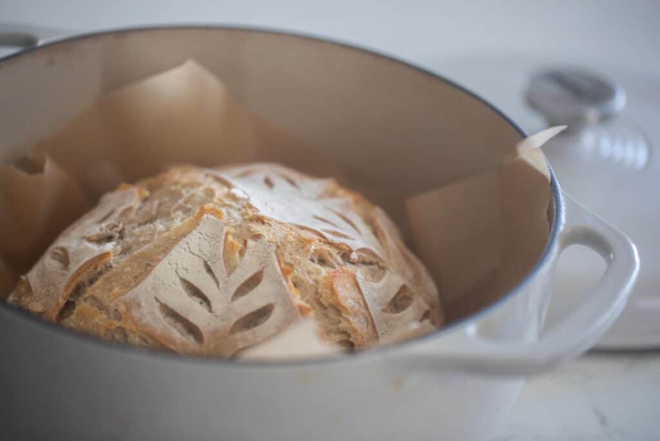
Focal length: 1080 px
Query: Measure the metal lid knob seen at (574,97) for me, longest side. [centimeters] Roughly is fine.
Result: Probably 6 centimetres.
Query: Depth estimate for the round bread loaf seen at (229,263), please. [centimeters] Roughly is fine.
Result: It's about 47 centimetres away.
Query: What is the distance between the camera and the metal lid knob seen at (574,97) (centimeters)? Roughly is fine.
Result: It's roughly 65 centimetres from the lens.
